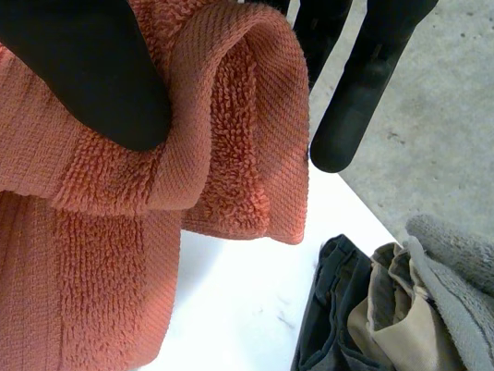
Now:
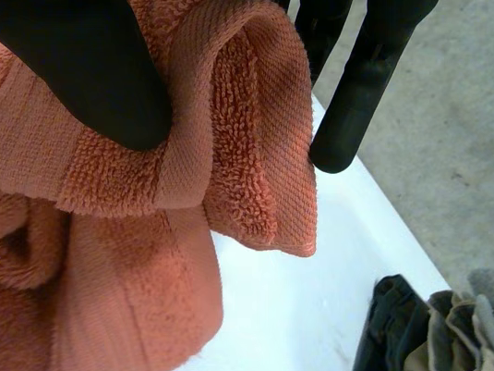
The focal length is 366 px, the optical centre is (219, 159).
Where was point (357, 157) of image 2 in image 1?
hidden
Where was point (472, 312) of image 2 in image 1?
[409, 257]
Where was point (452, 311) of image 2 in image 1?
[394, 261]
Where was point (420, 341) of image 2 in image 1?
[364, 296]
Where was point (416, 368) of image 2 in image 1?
[358, 321]
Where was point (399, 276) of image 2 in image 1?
[342, 236]
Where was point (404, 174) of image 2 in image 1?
hidden
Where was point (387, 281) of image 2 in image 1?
[331, 243]
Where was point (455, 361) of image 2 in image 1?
[397, 308]
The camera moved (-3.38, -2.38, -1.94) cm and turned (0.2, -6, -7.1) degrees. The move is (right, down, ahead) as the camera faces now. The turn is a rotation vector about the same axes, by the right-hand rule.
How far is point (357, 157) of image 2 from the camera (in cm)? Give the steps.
Same point in image 1: hidden, so can't triangulate
Depth ≈ 62.0 cm
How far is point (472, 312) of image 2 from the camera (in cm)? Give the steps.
Same point in image 1: (409, 257)
Lens distortion: small
Corrected for the turn = (409, 257) rotated by (-0.2, 6, 7.1) degrees = (446, 291)
Shift in x = 446 − 472 = -26 px
Pixels from centre = 446 − 219 = 227 px
Depth = (focal length × move right − pixels from centre × move ahead) / shift = (366 × (-3.38) − 227 × (-1.94)) / (-26) = (-1237.08 − (-440.38)) / (-26) = -796.7 / (-26) = 30.6 cm
